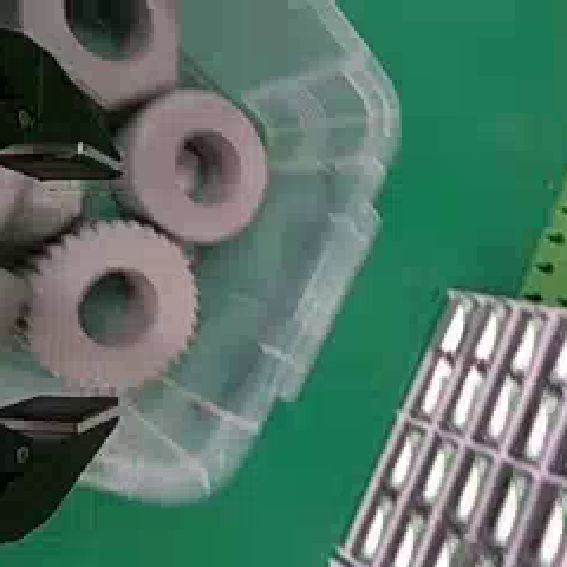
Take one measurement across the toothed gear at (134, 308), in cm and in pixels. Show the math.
Real span ~ 9.8 cm
Edges: (31, 308), (197, 308)
Span in pixels = 197 - 31 = 166 px
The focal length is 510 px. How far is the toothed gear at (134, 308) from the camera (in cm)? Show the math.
Distance from the camera = focal length * real span / span in pixels = 510 * 9.8 / 166 = 30.1 cm
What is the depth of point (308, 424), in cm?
51.1
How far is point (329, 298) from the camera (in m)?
0.320
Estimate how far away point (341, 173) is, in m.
0.344
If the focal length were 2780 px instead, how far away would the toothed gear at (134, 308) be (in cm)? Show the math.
Distance from the camera = focal length * real span / span in pixels = 2780 * 9.8 / 166 = 164.1 cm
